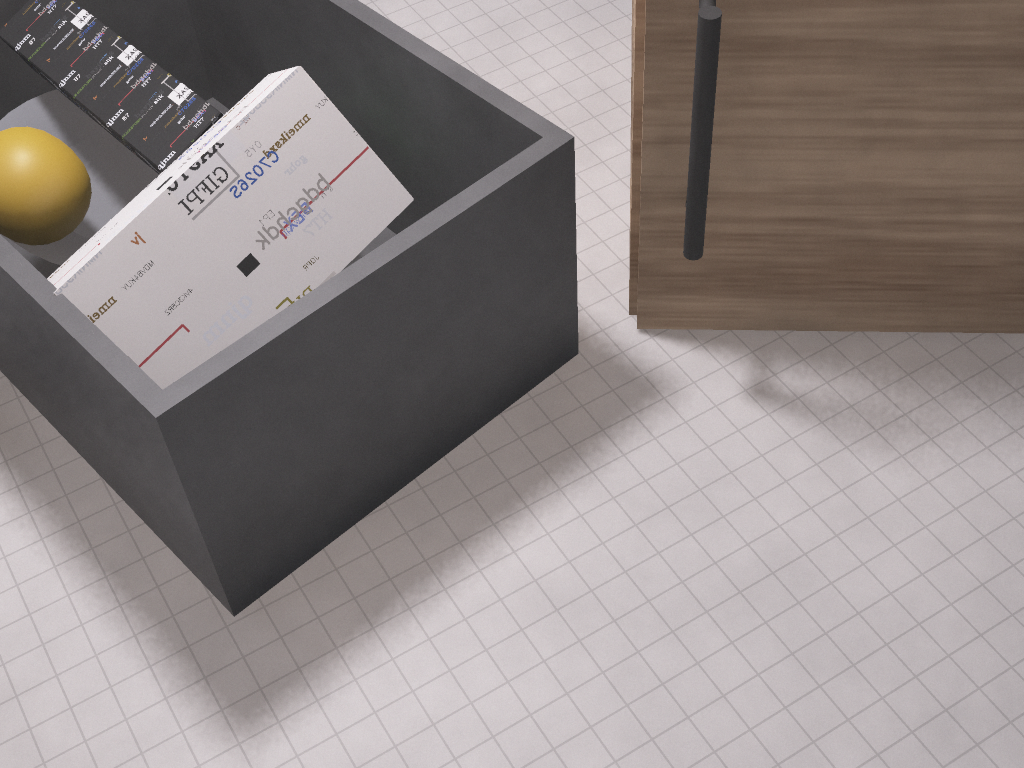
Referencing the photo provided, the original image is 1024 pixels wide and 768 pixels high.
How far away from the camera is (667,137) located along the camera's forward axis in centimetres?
73.6

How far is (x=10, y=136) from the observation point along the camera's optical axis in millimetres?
744

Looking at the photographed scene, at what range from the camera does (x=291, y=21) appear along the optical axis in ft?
2.811

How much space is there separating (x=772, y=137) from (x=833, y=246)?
3.54 inches

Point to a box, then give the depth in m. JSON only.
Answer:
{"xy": [110, 80], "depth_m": 0.795}

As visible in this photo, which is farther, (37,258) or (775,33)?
(37,258)

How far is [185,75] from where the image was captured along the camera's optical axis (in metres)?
0.993

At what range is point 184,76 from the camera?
3.256ft

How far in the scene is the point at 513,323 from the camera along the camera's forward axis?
2.541 ft

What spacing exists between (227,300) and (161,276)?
3.5 cm

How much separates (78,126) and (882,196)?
1.588ft

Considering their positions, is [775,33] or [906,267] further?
[906,267]

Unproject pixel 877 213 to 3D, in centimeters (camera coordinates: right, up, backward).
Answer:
(20.3, 9.5, -76.9)

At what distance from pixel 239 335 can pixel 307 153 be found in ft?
0.322

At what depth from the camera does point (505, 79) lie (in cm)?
102.3

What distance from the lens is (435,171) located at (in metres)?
0.827

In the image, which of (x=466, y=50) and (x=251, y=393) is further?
(x=466, y=50)

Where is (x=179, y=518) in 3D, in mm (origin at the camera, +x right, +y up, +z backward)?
(-167, -68, -698)
